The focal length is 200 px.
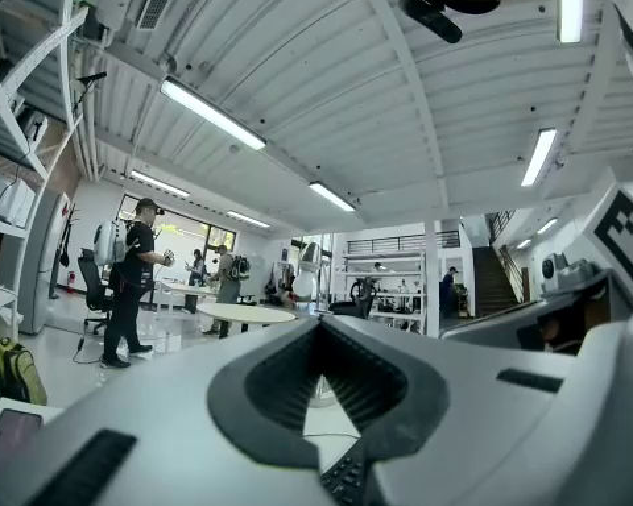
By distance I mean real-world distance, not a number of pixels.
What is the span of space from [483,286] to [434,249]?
12.810ft

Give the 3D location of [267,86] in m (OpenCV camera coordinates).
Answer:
(-0.512, -1.641, 1.536)

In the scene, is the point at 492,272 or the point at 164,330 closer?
the point at 164,330

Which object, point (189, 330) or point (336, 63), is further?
point (189, 330)

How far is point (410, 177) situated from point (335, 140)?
1488 millimetres

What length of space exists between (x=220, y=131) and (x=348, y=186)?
230.1 cm

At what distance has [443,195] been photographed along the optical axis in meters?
3.03

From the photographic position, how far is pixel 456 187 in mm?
2994

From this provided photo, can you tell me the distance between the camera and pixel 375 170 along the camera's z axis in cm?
287.5

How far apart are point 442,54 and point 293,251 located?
5.55m

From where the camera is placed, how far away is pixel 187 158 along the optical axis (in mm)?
2823

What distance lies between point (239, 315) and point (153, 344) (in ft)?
5.54

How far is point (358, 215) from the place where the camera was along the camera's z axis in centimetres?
438.7

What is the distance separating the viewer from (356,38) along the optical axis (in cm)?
101.0

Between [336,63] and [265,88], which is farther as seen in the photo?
[265,88]

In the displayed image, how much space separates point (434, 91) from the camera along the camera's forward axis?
1.36m

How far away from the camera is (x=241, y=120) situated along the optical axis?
79.58 inches

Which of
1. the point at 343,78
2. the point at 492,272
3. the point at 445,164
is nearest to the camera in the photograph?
the point at 343,78

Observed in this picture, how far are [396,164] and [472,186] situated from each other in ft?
5.41

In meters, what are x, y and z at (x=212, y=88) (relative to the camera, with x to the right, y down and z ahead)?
(-1.127, -1.693, 1.537)

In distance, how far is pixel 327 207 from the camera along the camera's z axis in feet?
14.45

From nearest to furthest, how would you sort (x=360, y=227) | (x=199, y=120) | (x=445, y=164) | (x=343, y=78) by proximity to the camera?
(x=343, y=78) < (x=199, y=120) < (x=445, y=164) < (x=360, y=227)

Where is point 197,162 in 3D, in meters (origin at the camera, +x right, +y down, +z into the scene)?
(-2.105, -1.511, 2.944)
